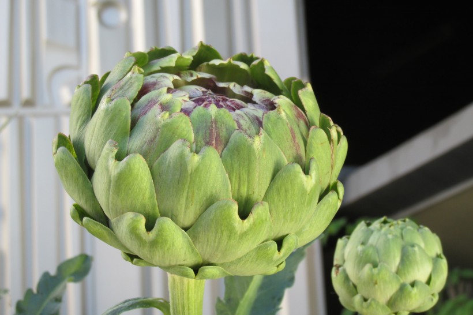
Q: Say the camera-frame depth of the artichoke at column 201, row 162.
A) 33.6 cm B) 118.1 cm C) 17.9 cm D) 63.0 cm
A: A
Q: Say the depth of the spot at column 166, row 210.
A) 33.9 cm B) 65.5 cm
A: A
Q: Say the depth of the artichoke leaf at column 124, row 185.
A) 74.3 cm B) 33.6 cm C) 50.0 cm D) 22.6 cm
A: B
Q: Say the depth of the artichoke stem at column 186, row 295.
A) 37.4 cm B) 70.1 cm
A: A
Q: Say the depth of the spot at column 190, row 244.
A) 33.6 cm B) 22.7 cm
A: A
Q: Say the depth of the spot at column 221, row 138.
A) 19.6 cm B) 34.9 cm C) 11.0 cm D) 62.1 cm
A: B
